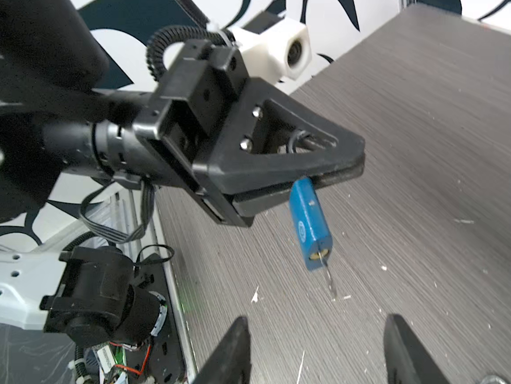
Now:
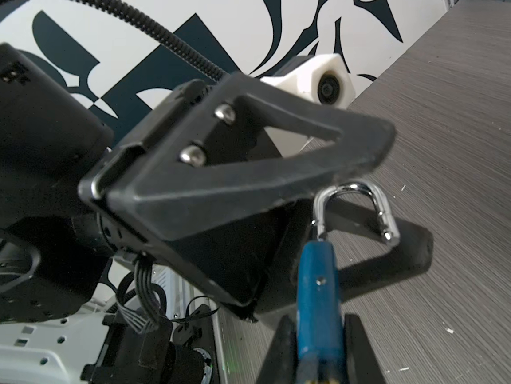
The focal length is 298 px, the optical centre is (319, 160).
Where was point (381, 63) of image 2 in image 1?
[339, 47]
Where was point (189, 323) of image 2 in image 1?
[140, 269]
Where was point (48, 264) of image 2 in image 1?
moved
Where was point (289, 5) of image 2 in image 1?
out of view
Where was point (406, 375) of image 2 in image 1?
[348, 301]
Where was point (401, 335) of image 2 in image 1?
[345, 273]
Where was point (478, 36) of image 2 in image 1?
[424, 39]
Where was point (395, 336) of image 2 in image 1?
[340, 274]
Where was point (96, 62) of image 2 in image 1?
out of view
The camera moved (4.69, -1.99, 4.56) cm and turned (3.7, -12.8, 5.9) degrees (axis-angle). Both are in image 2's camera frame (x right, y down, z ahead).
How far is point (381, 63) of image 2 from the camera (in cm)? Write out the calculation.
Match in image 1: (339, 47)
Lens distortion: small, but non-square pixels can throw off triangulation
Depth ≈ 69.9 cm
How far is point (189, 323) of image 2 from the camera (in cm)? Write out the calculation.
Match in image 1: (140, 269)
Lens distortion: small, but non-square pixels can throw off triangulation
Depth ≈ 45.6 cm
